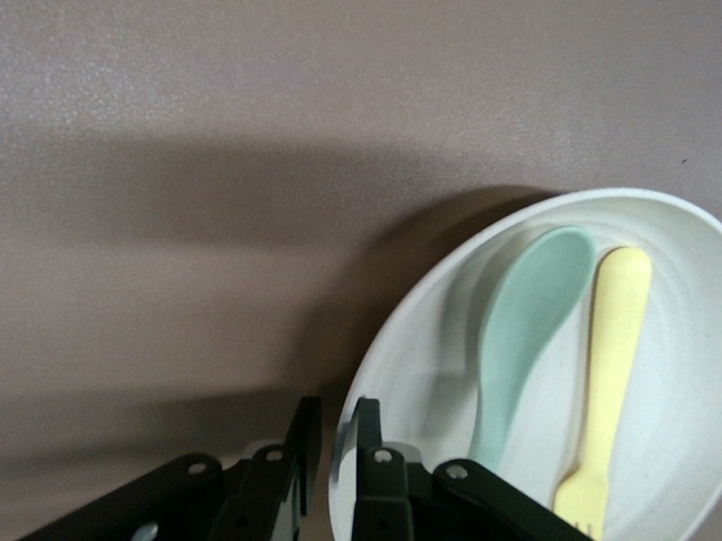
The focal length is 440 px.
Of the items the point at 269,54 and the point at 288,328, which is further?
the point at 288,328

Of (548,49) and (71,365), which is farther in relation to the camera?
(548,49)

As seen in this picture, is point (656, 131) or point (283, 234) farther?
point (656, 131)

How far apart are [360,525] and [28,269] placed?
0.114 m

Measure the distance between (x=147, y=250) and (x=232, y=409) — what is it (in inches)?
2.46

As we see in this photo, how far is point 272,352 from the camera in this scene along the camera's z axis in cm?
15.3

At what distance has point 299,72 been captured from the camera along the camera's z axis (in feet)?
0.435

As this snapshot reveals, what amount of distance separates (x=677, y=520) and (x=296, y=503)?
0.204 m

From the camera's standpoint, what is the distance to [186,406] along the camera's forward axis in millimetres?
148

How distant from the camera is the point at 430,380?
0.173m

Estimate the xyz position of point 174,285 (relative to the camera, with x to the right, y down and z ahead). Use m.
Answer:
(-0.060, 0.003, 0.137)

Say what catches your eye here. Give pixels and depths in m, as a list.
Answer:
- fork (615,361): 0.189 m
- spoon (525,327): 0.166 m

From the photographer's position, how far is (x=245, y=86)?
5.07 inches

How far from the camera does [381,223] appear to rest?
154 millimetres

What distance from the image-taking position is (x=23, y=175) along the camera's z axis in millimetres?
117

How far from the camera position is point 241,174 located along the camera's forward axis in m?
0.135

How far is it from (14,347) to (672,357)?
0.262 m

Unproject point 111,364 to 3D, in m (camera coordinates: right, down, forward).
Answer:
(-0.080, 0.028, 0.136)
